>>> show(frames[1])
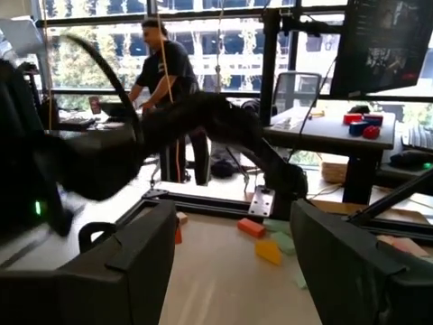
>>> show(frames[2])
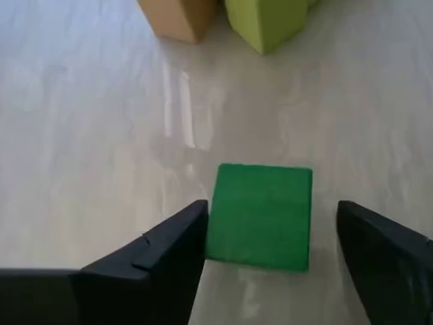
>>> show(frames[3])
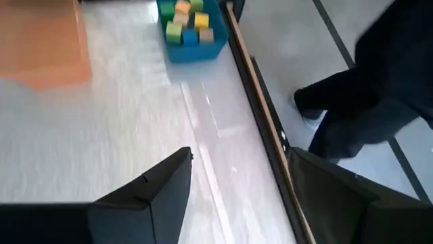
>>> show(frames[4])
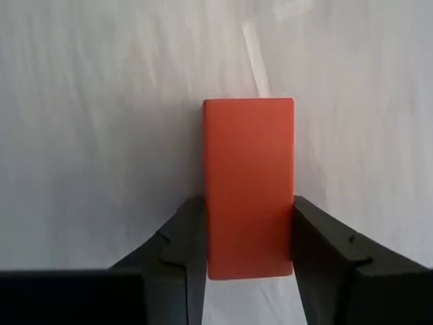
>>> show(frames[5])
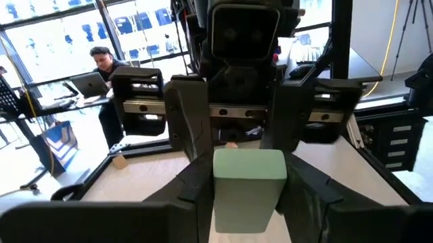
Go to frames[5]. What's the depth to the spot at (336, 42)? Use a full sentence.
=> Seen from the camera, the spot at (336, 42) lies at a depth of 539 mm.
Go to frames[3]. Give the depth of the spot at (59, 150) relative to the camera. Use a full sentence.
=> Measured from the camera, the spot at (59, 150) is 382 mm away.
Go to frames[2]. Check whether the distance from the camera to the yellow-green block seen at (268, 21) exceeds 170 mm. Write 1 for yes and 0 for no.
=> 0
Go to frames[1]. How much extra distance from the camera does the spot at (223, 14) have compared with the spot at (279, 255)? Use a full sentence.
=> Behind the spot at (279, 255), at a greater camera distance, sits the spot at (223, 14), by 2650 mm.
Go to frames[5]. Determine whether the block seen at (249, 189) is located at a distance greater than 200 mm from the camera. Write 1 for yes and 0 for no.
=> 0
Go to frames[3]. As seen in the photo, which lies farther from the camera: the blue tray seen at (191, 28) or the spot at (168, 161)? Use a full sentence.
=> Between the spot at (168, 161) and the blue tray seen at (191, 28), the one that lies farther from the camera is the blue tray seen at (191, 28).
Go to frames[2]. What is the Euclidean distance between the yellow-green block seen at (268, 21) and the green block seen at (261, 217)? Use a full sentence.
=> Taking depth into account, the yellow-green block seen at (268, 21) and the green block seen at (261, 217) are 83 mm apart.
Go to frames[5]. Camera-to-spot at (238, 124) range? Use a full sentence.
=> From where the picture was taken, the spot at (238, 124) is about 178 mm away.
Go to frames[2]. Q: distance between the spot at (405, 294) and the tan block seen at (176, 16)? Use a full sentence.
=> As the crow flies, the spot at (405, 294) to the tan block seen at (176, 16) is 135 mm.
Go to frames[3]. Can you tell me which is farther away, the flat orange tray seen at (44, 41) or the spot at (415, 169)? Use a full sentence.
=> Of the flat orange tray seen at (44, 41) and the spot at (415, 169), the camera is farther from the spot at (415, 169).
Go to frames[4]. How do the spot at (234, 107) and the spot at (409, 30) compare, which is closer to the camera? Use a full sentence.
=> Checking the spot at (234, 107) against the spot at (409, 30), the one with less depth is the spot at (234, 107).
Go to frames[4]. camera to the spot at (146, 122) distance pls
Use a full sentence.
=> Seen from the camera, the spot at (146, 122) lies at a depth of 104 mm.
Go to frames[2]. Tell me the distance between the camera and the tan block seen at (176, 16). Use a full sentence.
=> The estimated depth of the tan block seen at (176, 16) from the camera is 135 mm.
